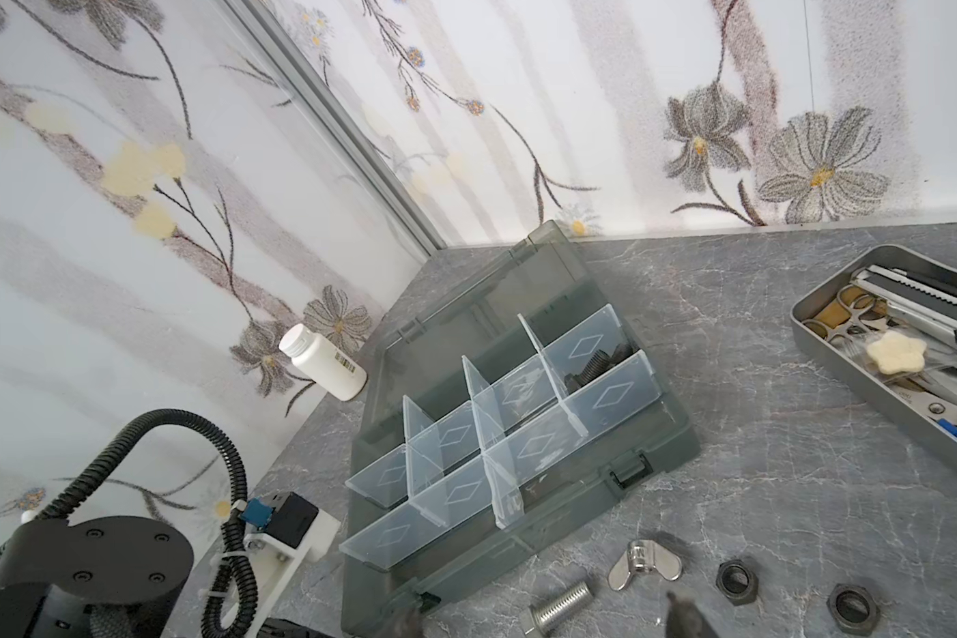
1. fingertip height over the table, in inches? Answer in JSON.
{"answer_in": 8.6}
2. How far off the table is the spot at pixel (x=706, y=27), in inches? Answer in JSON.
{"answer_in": 6.3}
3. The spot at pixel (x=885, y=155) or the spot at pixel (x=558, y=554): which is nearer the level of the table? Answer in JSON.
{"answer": "spot at pixel (x=558, y=554)"}
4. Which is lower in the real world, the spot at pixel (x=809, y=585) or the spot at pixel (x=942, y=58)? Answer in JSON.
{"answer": "spot at pixel (x=809, y=585)"}
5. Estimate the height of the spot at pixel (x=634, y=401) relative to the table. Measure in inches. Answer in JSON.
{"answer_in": 0.6}
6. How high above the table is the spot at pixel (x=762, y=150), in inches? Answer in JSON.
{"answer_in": 2.1}
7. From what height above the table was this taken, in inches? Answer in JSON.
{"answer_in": 12.1}
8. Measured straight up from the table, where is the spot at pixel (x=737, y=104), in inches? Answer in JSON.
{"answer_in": 3.8}
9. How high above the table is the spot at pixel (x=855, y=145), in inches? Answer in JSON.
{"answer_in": 1.7}
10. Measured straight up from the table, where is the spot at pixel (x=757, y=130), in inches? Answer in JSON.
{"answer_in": 2.8}
